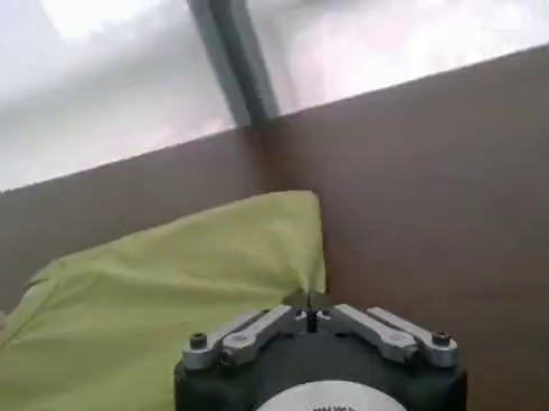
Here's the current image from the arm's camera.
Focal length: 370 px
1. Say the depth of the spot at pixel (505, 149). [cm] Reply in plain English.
Close to 33.3 cm.
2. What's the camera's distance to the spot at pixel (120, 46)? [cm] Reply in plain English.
I'd say 74.3 cm.
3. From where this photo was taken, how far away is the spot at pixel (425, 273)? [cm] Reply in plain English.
24.7 cm or so.
